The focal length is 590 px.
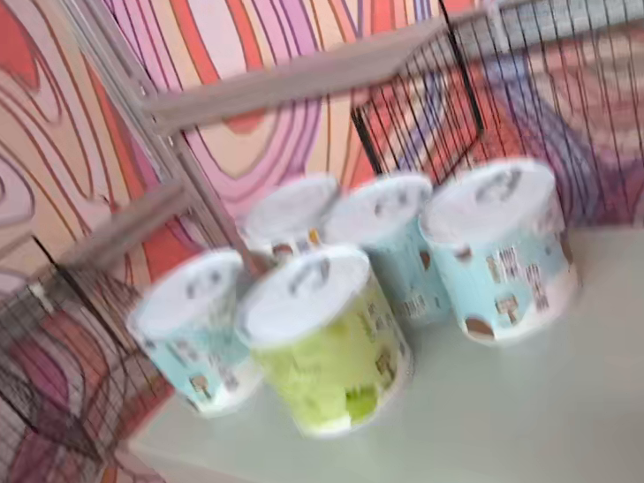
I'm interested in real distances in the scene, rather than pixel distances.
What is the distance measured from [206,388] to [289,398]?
0.258ft

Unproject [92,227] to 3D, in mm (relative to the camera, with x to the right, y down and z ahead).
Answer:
(-247, -8, 756)

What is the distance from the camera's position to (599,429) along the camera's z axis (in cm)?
22.7

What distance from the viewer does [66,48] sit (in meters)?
0.758

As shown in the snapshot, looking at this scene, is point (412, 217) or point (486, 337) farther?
point (412, 217)

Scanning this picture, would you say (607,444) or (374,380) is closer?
(607,444)

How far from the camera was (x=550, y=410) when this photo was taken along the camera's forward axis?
0.249 meters

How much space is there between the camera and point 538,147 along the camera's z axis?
537 mm

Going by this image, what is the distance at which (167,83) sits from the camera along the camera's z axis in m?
0.777

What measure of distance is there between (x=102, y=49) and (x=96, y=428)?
0.398m

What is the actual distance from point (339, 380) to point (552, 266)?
120 mm

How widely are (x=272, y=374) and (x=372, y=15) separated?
0.380 metres

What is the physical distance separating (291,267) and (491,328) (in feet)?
0.381

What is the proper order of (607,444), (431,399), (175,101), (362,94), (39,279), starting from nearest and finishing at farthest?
(607,444), (431,399), (362,94), (39,279), (175,101)

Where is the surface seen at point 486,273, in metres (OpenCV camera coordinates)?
(0.082, 0.015, 0.287)

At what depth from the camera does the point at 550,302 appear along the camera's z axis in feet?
0.959

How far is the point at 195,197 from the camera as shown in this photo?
825 millimetres

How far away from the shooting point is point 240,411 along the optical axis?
0.366m

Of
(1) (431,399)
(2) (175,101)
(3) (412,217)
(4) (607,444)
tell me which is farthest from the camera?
(2) (175,101)

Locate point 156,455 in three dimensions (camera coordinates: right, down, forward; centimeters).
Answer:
(-9.5, 12.3, 37.7)

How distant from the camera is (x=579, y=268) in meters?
0.323

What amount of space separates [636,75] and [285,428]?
1.219 feet

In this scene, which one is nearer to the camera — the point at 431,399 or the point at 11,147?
the point at 431,399
